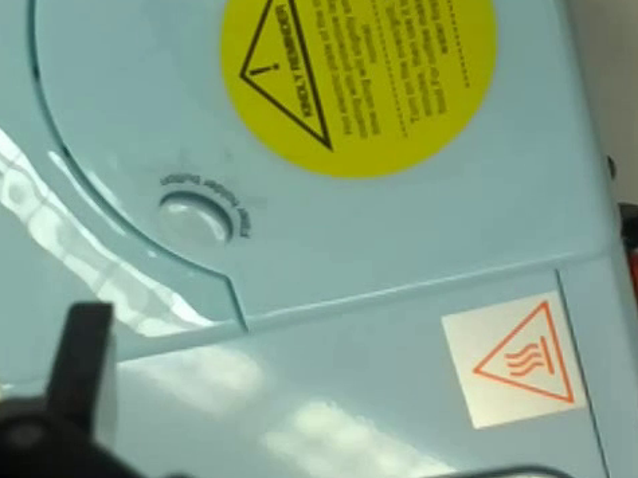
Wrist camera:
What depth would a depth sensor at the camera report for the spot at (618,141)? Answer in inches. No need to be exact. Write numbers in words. eighteen inches
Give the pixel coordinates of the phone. not found
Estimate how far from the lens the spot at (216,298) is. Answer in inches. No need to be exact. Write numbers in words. ten inches
